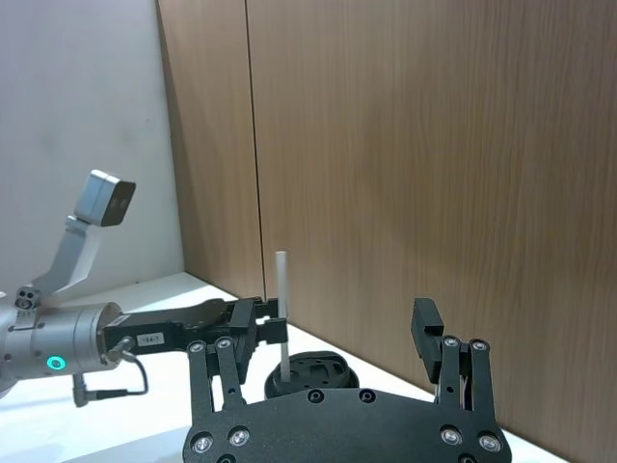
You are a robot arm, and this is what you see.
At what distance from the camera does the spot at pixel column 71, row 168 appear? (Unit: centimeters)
79.1 centimeters
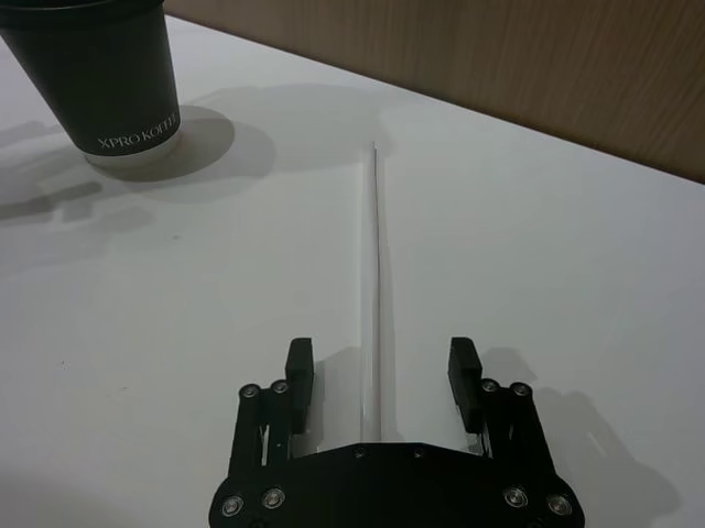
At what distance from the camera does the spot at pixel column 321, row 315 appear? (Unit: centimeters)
20.3 centimeters
